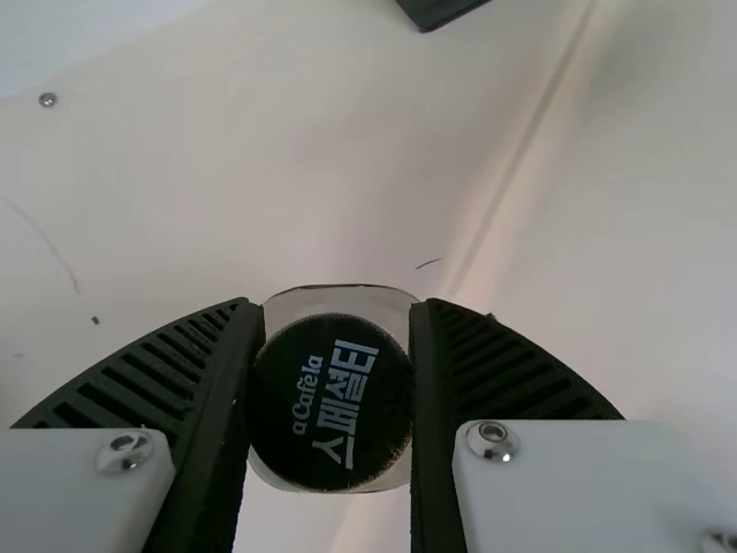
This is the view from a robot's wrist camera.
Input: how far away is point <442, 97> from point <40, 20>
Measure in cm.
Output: 33.0 centimeters
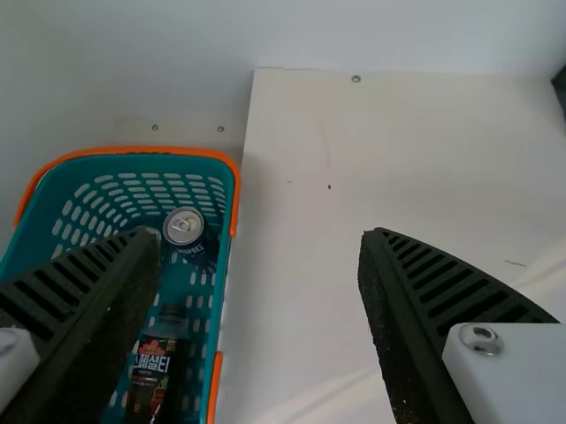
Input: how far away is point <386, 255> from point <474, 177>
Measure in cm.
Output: 45.6 centimeters
